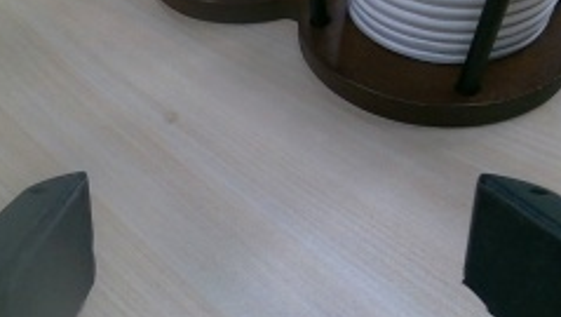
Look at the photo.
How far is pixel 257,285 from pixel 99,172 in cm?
Approx. 7.4 centimetres
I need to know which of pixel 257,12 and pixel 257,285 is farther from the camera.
Pixel 257,12
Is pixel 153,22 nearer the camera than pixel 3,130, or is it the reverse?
Pixel 3,130
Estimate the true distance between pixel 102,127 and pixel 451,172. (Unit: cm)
Approx. 12.9 centimetres
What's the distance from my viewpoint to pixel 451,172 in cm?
Approx. 17.2 centimetres
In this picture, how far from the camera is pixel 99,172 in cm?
Approx. 18.1 centimetres
